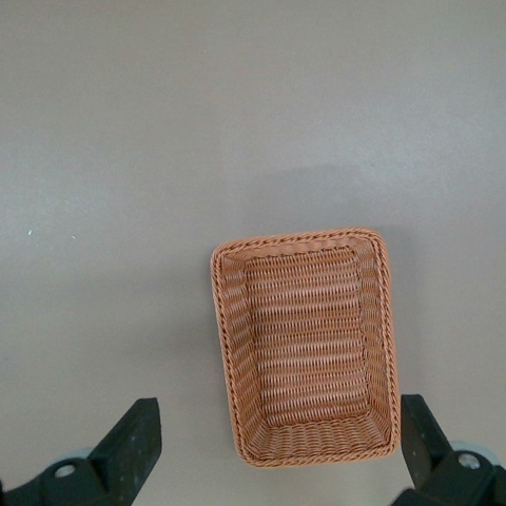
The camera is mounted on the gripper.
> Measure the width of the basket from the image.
9.3 inches.
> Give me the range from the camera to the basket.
24.6 inches.
